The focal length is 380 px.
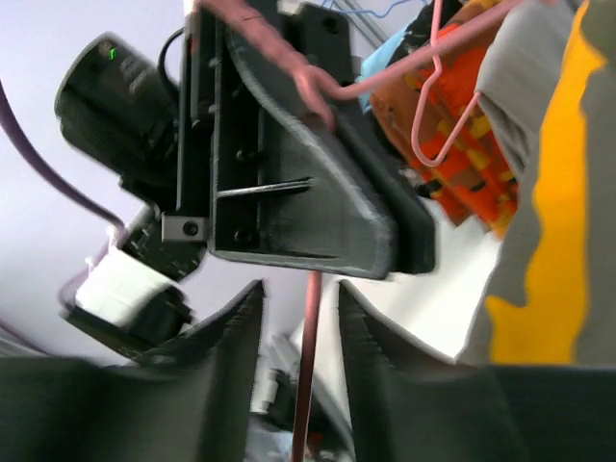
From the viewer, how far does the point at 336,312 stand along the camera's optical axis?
2.707 feet

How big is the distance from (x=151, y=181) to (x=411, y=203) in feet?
0.630

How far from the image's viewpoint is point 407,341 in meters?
0.089

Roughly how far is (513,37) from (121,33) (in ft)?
2.303

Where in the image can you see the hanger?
(306,385)

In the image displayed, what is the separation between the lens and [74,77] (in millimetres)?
188

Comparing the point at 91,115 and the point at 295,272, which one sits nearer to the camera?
the point at 91,115

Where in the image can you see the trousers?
(549, 241)

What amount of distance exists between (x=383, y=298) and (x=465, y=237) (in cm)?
19.2

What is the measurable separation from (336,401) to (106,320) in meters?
0.437

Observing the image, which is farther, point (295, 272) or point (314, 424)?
point (295, 272)

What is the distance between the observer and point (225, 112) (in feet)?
0.447

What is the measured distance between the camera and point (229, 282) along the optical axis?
902 millimetres

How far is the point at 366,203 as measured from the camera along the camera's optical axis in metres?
0.081

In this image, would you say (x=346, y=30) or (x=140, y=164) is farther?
(x=140, y=164)

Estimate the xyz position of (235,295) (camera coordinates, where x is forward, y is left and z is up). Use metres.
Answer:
(0.914, 0.176, -0.149)

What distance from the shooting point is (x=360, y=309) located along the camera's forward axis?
0.110 metres

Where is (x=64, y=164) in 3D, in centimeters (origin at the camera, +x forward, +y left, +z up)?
(73.4, 47.8, 13.8)

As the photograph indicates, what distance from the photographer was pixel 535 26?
13.54 inches
